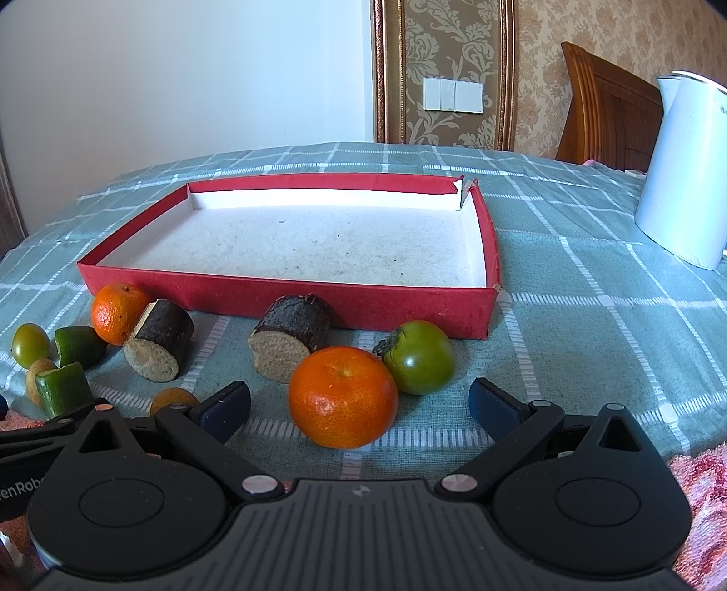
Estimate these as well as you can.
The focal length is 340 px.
- For this photo, is the surface at (x=265, y=458) or the checked cloth at (x=590, y=318) closer to the camera?
= surface at (x=265, y=458)
- I'd like to know which is nearer the camera: the surface at (x=410, y=567) or the surface at (x=154, y=448).
= surface at (x=410, y=567)
- Need the closer of the surface at (x=115, y=413) and the surface at (x=548, y=237) to the camera.
= surface at (x=115, y=413)
- How much distance separates the camera from the surface at (x=107, y=382)? In inches, please. Number only.
= 6.3
- How far back from the lens is the surface at (x=564, y=235)? In inches, please. Number only.
= 11.6
